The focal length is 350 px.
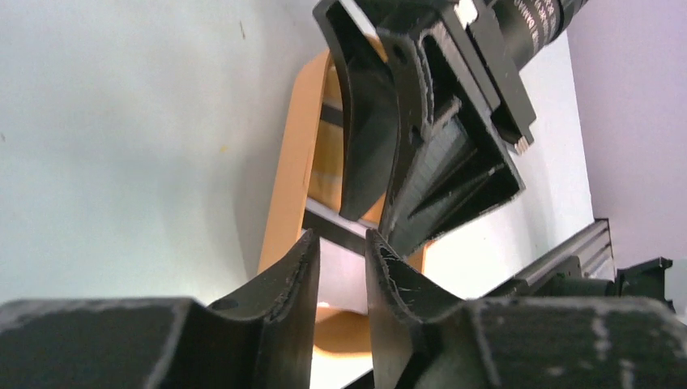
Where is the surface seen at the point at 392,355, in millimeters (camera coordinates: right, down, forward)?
(8, 28, 61)

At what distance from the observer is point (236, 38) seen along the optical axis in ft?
0.676

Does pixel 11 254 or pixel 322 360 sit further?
pixel 322 360

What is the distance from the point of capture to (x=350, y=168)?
20.1cm

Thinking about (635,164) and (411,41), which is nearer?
(411,41)

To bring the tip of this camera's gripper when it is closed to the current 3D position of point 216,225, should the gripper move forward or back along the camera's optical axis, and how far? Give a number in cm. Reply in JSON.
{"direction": "forward", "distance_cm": 4.0}

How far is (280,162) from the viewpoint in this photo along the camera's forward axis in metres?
0.205

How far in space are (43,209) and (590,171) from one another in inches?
31.54

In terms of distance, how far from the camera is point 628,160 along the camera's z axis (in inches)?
24.54

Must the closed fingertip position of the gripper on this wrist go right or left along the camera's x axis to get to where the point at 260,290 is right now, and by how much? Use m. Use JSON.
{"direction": "left", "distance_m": 0.019}

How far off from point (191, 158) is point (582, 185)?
638 mm

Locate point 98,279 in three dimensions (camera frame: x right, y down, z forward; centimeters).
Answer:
(-11.0, 3.7, 15.3)

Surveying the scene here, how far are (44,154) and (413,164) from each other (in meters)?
0.154

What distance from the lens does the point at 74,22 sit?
0.510ft

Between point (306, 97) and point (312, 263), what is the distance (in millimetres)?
119

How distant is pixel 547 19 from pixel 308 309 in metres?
0.149

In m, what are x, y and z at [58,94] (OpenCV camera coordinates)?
(-0.124, -0.044, 0.150)

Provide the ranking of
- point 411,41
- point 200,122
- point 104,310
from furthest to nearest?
point 200,122 > point 411,41 > point 104,310

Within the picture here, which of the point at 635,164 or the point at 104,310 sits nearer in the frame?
the point at 104,310

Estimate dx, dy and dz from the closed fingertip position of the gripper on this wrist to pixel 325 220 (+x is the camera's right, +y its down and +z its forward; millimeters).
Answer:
(-11, -1, 77)

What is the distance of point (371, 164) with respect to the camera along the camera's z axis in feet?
0.672

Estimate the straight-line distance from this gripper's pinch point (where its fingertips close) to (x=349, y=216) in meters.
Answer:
0.069

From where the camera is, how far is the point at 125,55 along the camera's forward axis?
0.167 m

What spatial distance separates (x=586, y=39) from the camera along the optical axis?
24.97 inches

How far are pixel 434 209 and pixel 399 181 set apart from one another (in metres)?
0.027

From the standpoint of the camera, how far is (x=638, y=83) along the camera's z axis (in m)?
0.594

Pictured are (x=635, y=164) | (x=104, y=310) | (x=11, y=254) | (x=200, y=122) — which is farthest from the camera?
(x=635, y=164)
